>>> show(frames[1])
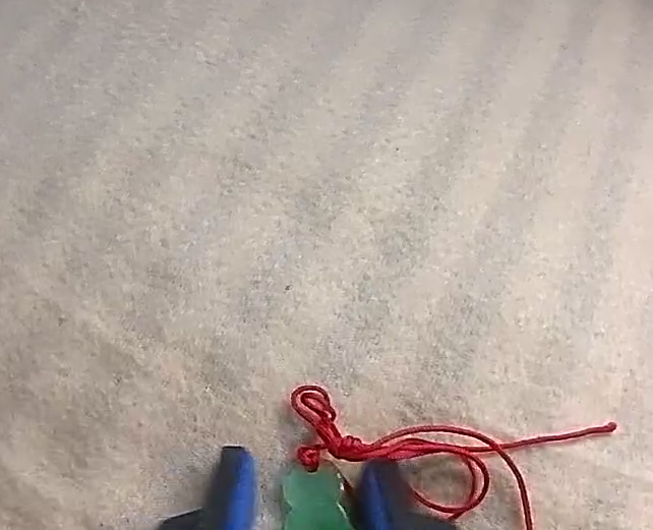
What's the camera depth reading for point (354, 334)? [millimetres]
133 mm.
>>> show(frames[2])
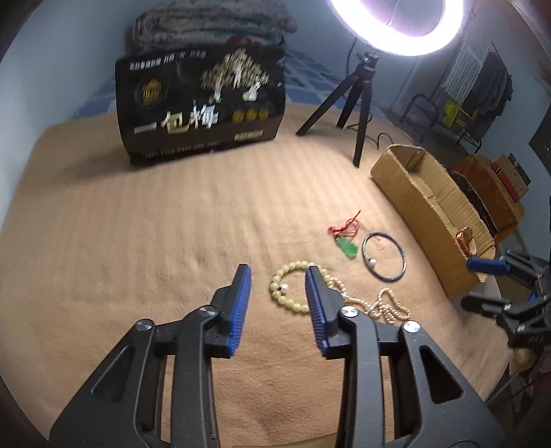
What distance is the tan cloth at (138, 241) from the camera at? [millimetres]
187 mm.
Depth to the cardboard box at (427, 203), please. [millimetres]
235 mm.
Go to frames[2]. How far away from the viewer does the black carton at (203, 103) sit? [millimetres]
236 mm.
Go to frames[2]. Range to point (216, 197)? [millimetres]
243 mm.
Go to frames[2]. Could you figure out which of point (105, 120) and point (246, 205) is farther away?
Point (105, 120).
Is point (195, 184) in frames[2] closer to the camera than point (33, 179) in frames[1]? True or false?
False.
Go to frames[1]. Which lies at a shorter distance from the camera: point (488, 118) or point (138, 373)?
Point (138, 373).
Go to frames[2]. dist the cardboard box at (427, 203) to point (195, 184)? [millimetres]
307 mm.
